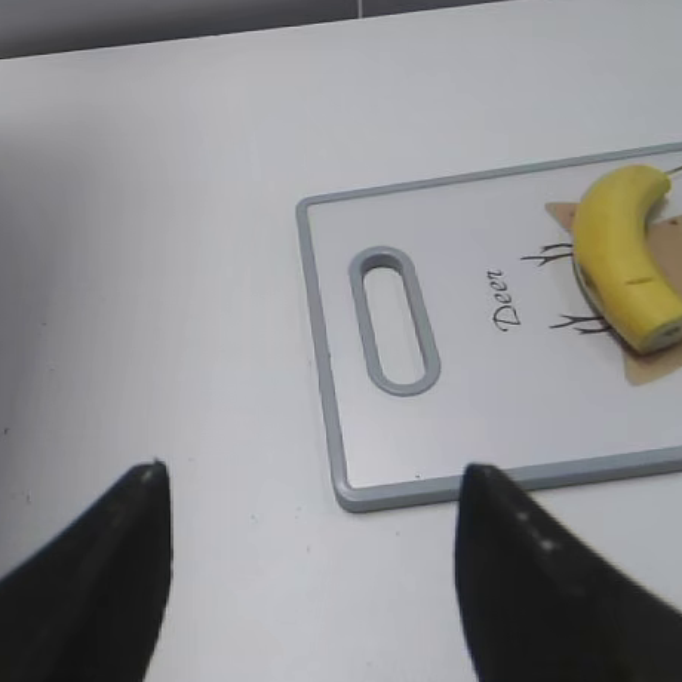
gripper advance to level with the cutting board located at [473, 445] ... 8.6 in.
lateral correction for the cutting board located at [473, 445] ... Right.
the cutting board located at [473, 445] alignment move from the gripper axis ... Right 3.3 in, then down 4.4 in.
